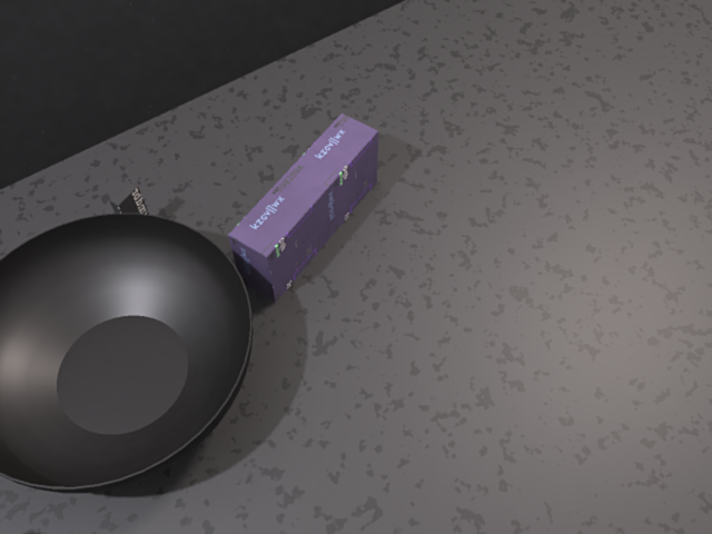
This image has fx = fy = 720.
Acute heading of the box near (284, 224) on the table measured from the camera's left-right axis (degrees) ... 56 deg
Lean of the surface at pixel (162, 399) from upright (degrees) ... 90 deg
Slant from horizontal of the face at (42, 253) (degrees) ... 73 deg
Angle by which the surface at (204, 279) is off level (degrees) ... 43 deg
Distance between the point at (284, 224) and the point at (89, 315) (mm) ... 192mm
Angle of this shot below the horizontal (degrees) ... 57 deg
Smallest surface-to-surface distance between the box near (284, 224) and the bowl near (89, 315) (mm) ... 12mm
